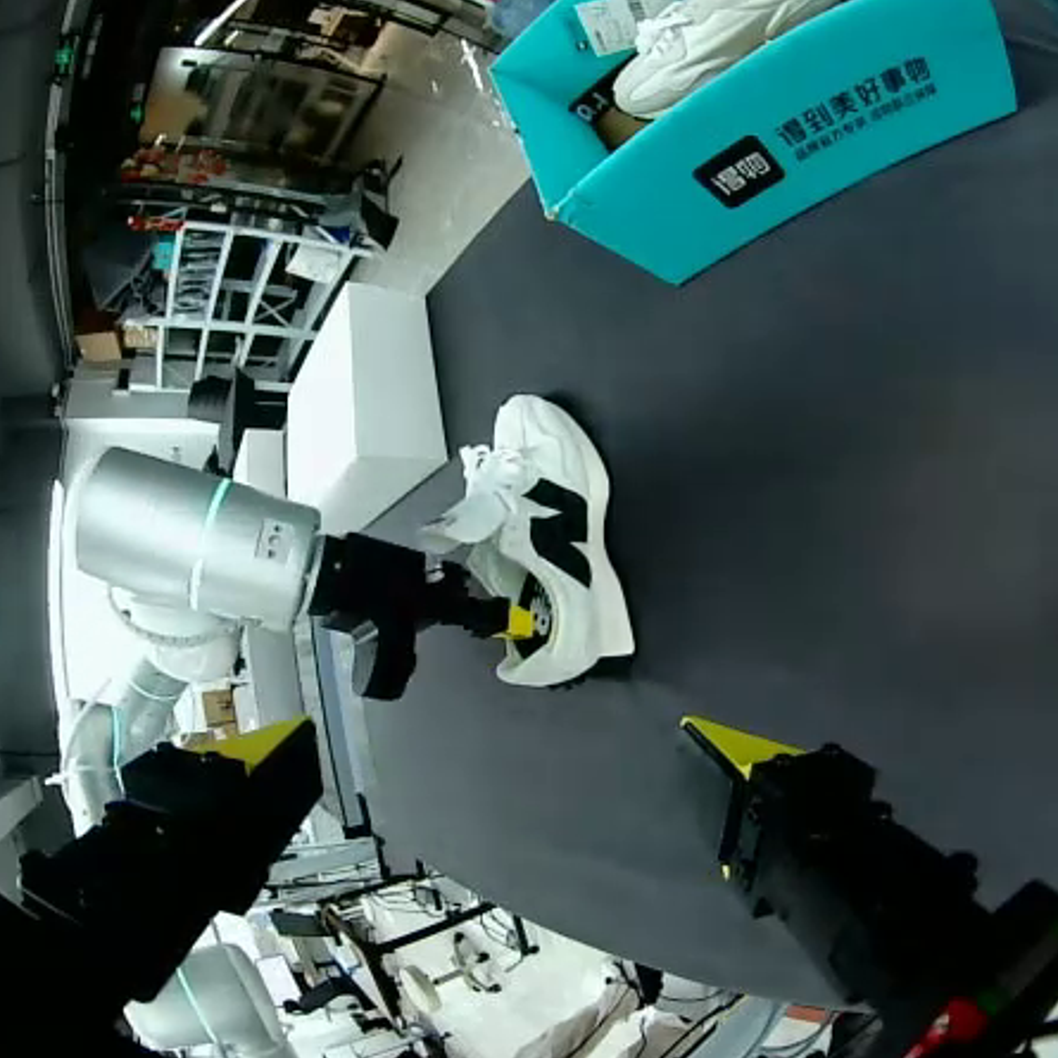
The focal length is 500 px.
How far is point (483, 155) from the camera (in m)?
1.987
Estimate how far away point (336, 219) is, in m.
2.714
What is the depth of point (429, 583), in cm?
36.7
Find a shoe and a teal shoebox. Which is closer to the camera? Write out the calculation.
Shoe: at (529, 517), depth ≈ 43.5 cm
Teal shoebox: at (671, 203), depth ≈ 28.3 cm
Compare the depths: 28.3 < 43.5
Closer: teal shoebox
